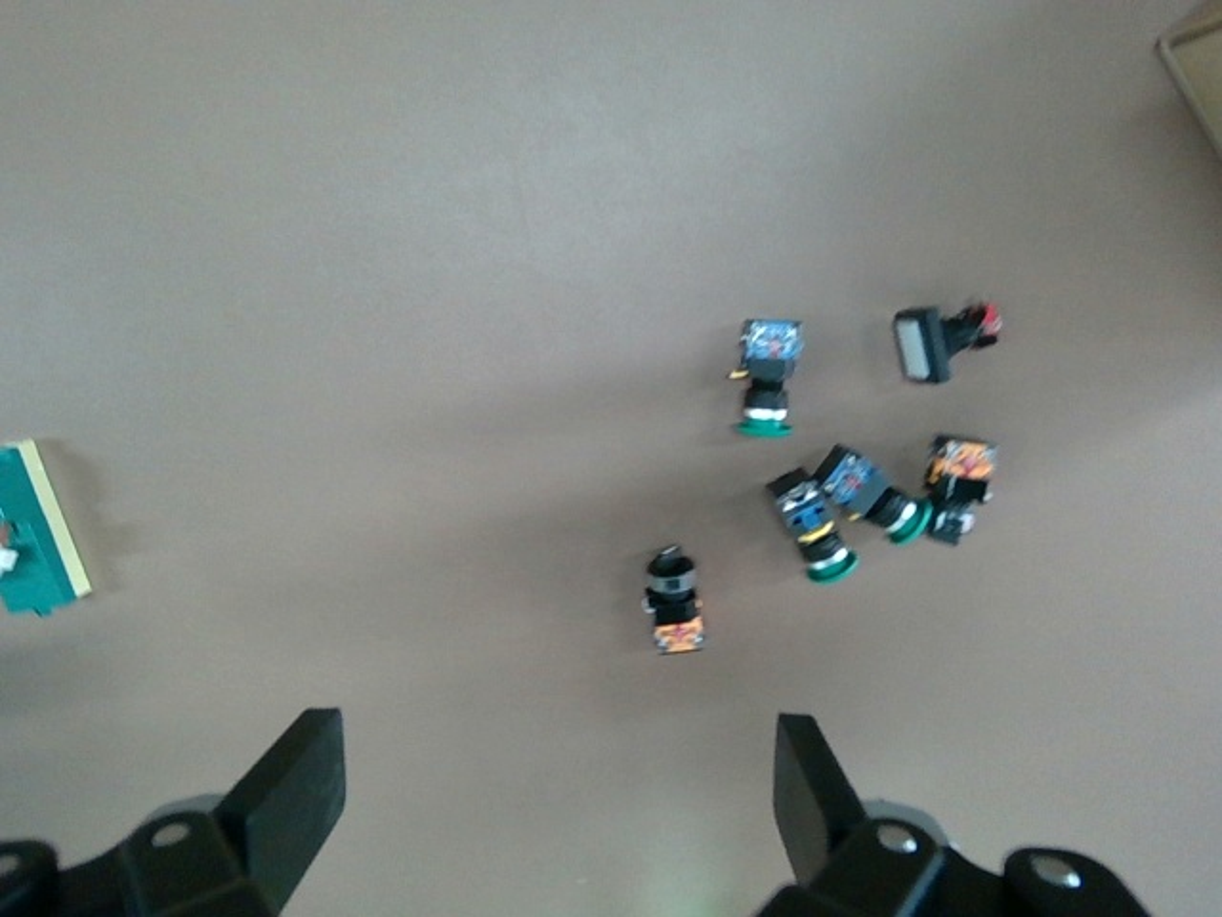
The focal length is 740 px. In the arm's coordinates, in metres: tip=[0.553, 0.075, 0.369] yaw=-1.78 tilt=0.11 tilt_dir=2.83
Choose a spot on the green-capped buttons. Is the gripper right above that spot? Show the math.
Green-capped buttons: pixel (841, 501)
Going straight down, the gripper lands at: (600, 428)
Error right in the image ≈ 0.167 m
Error up in the image ≈ -0.049 m
Image right, in the arm's axes = (cos(yaw), sin(yaw)) = (cos(-1.78), sin(-1.78)) = (-0.208, -0.978)
Image up, in the arm's axes = (-sin(yaw), cos(yaw)) = (0.978, -0.208)
Move = error right * image right + error up * image up = 0.167 * (-0.208, -0.978) + (-0.049) * (0.978, -0.208) = (-0.083, -0.153) m
Goal = tip + move = (0.553, 0.075) + (-0.083, -0.153) = (0.470, -0.078) m
Distance to move = sqrt((-0.083)^2 + (-0.153)^2) = 0.174 m
Lined up (within 0.02 m)? 0.174 >= 0.02, so no
